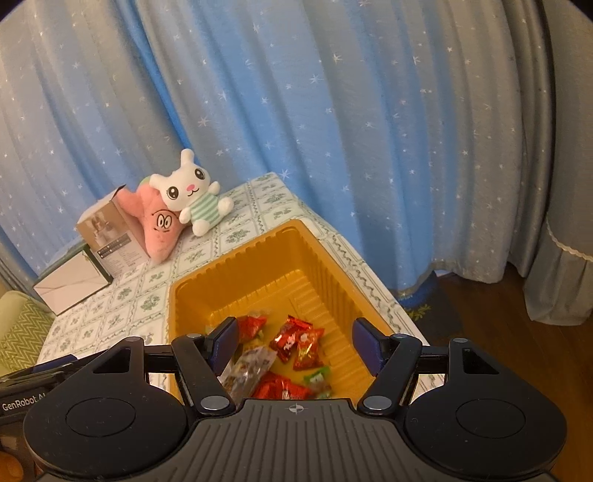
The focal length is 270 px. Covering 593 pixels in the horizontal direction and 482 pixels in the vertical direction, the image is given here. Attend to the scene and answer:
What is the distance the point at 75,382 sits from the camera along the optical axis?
5.2cm

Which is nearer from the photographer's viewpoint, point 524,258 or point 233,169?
point 233,169

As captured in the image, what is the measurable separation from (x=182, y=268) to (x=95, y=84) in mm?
703

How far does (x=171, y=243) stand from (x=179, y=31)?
0.568 meters

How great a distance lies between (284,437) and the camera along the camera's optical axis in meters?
0.047

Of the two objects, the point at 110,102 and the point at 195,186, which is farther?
the point at 110,102

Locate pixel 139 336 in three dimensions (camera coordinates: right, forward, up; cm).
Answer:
(-27.7, 42.5, -14.1)

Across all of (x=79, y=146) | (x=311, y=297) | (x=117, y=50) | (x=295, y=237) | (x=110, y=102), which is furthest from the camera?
(x=79, y=146)

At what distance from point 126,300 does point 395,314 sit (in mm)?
535

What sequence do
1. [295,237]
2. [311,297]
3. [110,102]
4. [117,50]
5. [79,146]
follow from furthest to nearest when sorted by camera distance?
[79,146]
[110,102]
[117,50]
[295,237]
[311,297]

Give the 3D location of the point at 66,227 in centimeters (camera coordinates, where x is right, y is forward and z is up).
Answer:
(-96.4, 87.4, 12.4)

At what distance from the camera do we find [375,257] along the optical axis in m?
1.063

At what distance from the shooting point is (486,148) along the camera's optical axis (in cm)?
72.6

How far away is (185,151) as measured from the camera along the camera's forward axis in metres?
0.592

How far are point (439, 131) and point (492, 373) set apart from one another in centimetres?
93.4

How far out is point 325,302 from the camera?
0.343 m

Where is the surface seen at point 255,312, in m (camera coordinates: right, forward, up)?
(-0.055, 0.378, -0.077)

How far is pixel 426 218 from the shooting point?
3.271 feet

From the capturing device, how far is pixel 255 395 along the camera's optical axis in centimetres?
25.0

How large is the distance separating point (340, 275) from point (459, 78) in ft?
2.701

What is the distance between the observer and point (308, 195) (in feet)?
2.955

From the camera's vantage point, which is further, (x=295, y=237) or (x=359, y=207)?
(x=359, y=207)

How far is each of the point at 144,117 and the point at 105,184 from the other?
381 mm
